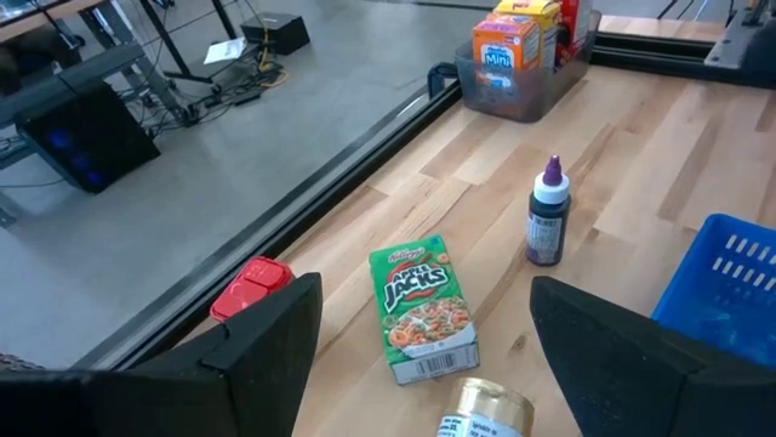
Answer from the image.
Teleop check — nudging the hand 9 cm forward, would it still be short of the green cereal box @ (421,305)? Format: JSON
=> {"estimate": true}
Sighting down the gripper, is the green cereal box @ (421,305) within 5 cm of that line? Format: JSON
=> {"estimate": false}
